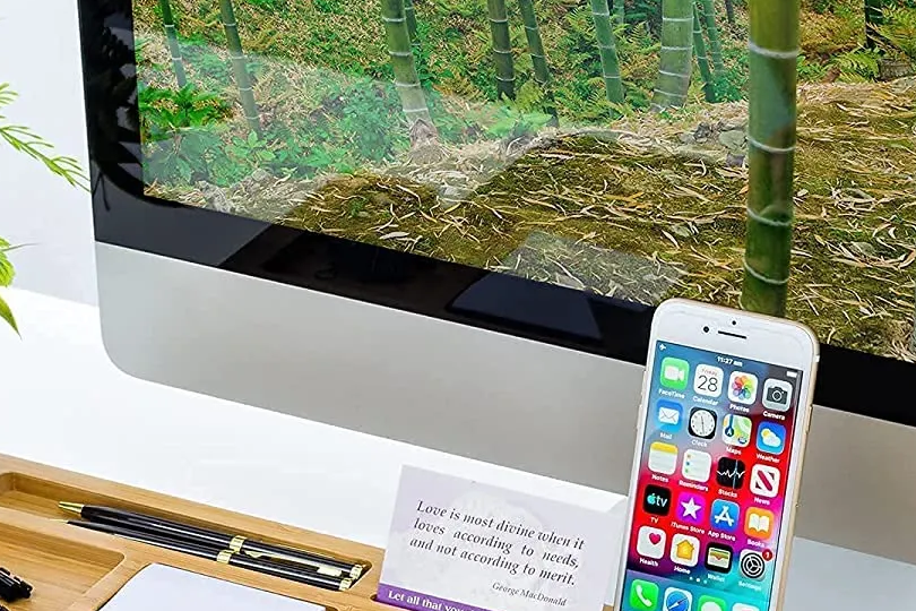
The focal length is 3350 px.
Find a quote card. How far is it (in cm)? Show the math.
Location: (500, 560)
Opposite edges: (389, 530), (610, 588)
Span in pixels = √((610 − 389)² + (588 − 530)²) = 228 px
Real span ≈ 8.4 cm
Distance from the camera = focal length × real span ÷ span in pixels = 3350 × 8.4 ÷ 228 = 123.4 cm
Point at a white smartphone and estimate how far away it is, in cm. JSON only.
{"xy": [715, 485], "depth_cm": 120.8}
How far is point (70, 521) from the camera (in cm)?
131.1
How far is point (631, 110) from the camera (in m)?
1.211
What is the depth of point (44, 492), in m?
1.335
